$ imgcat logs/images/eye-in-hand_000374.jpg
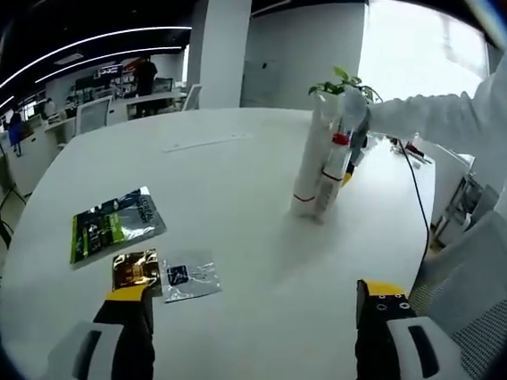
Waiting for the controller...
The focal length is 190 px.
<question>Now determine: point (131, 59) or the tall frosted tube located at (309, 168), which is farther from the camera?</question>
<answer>point (131, 59)</answer>
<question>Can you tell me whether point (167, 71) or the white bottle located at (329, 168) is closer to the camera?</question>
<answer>white bottle located at (329, 168)</answer>
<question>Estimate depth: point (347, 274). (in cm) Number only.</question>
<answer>20.5</answer>
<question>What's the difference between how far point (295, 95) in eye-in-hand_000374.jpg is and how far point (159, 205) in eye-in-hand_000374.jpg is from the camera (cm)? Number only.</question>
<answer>248.4</answer>
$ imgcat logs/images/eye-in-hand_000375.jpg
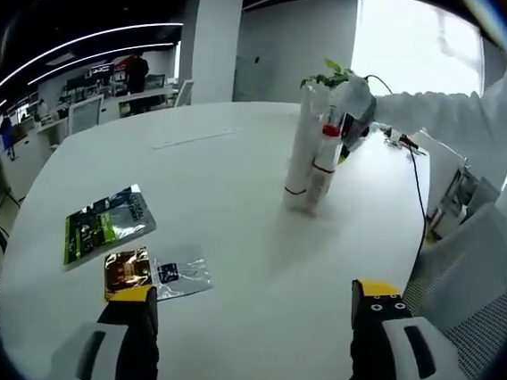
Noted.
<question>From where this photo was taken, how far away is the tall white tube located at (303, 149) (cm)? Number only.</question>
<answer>23.3</answer>
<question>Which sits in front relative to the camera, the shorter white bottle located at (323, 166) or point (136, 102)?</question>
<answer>shorter white bottle located at (323, 166)</answer>
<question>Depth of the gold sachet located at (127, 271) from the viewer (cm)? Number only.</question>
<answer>16.8</answer>
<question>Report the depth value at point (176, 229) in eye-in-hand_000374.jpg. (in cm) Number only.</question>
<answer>24.6</answer>
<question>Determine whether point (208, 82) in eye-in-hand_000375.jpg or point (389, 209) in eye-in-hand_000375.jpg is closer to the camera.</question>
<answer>point (389, 209) in eye-in-hand_000375.jpg</answer>
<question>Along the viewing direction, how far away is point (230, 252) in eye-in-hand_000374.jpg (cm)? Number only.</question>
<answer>22.4</answer>
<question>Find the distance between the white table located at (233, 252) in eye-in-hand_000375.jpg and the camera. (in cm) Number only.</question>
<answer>21.8</answer>
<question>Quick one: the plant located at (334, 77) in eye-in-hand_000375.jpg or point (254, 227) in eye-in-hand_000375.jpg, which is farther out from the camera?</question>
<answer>plant located at (334, 77) in eye-in-hand_000375.jpg</answer>
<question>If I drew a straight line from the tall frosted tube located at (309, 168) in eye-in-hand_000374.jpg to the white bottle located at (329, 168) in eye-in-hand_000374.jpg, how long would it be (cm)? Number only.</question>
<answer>2.8</answer>
